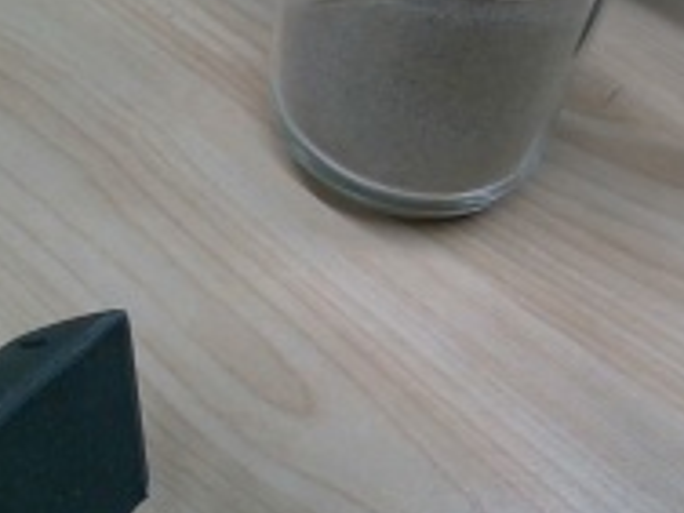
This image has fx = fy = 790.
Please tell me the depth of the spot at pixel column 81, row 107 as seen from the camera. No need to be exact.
It's roughly 16 cm from the lens.
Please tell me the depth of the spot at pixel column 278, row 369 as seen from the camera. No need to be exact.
It's roughly 13 cm from the lens.
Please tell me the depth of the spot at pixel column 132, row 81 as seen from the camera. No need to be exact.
It's roughly 17 cm from the lens.
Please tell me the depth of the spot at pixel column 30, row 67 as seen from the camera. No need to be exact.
It's roughly 17 cm from the lens.
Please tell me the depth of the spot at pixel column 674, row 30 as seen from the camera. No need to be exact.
It's roughly 22 cm from the lens.
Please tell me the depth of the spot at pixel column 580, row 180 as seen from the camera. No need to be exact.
It's roughly 17 cm from the lens.
